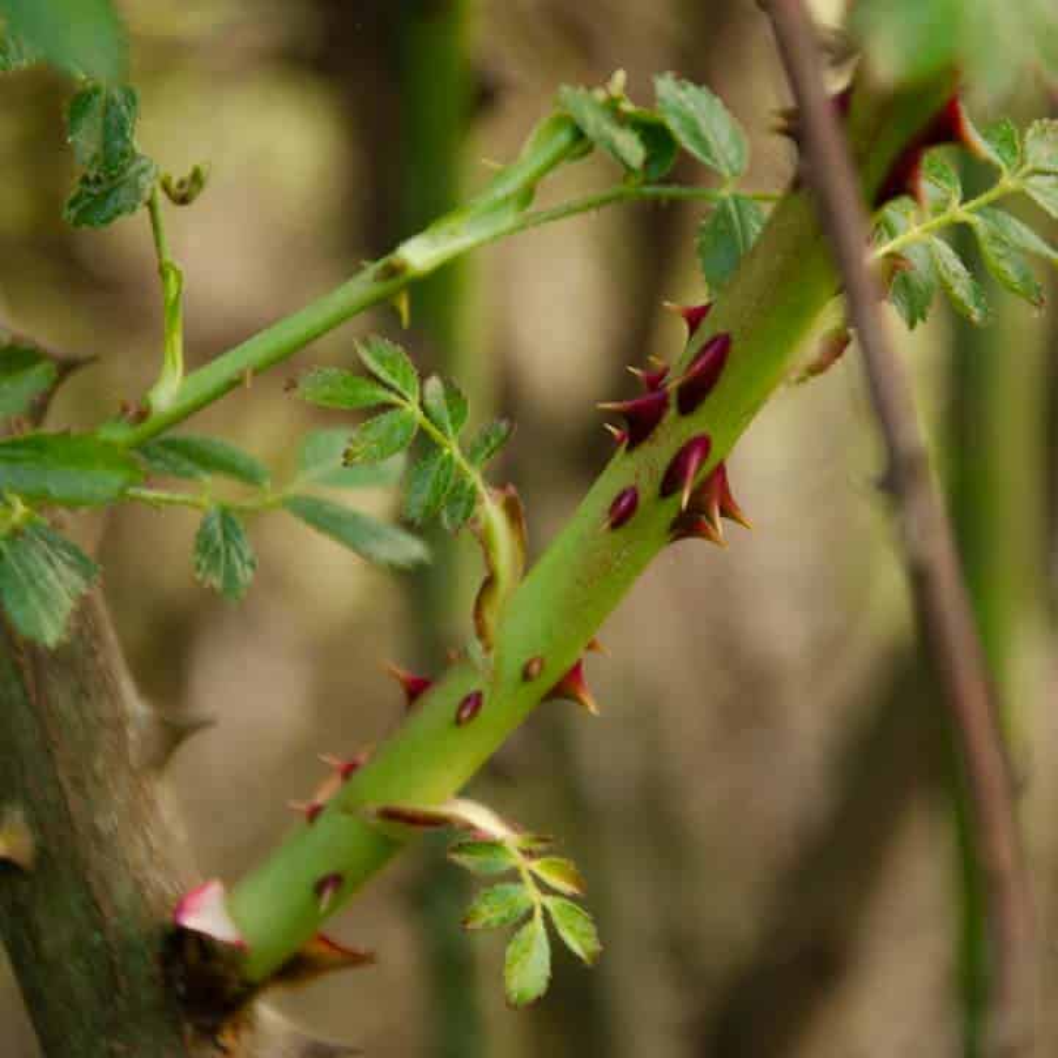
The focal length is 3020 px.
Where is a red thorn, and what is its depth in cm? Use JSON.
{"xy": [703, 373], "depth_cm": 27.8}
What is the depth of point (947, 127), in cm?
25.6
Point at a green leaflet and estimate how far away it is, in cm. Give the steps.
Pixel: (359, 532)
Edge pixels: (284, 500), (426, 560)
Apparent size = √((426 − 284)² + (560 − 500)²) = 154 px
Actual size ≈ 1.6 cm
Distance = focal length × actual size ÷ apparent size = 3020 × 1.6 ÷ 154 = 31.4 cm
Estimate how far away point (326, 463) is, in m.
0.33
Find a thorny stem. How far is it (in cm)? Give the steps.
Pixel: (573, 566)
Edge pixels: (250, 977), (948, 88)
Apparent size = √((948 − 250)² + (977 − 88)²) = 1130 px
Actual size ≈ 10.9 cm
Distance = focal length × actual size ÷ apparent size = 3020 × 10.9 ÷ 1130 = 29.1 cm
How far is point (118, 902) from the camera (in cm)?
29.7
